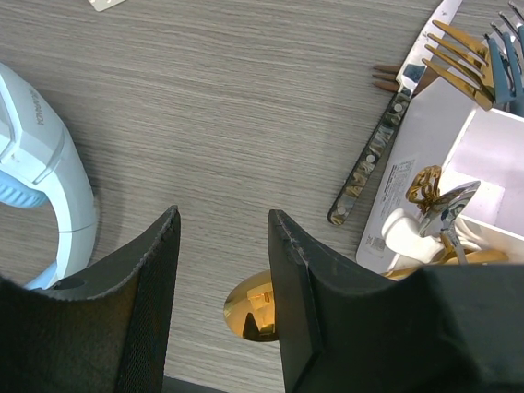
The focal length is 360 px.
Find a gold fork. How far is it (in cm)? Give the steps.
Position in the image: (472, 63)
Endpoints: (449, 82), (479, 41)
Span in pixels = √((479 − 449)² + (82 − 41)²) = 51 px
True span ≈ 2.2 cm
Distance = focal length × true span ÷ span in pixels = 360 × 2.2 ÷ 51 = 15.5 cm
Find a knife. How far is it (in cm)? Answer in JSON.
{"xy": [411, 70], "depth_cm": 28.6}
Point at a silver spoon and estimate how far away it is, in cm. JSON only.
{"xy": [438, 221], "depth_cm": 16.2}
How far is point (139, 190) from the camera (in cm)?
29.1
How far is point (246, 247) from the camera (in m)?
0.281
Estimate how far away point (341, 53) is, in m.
0.295
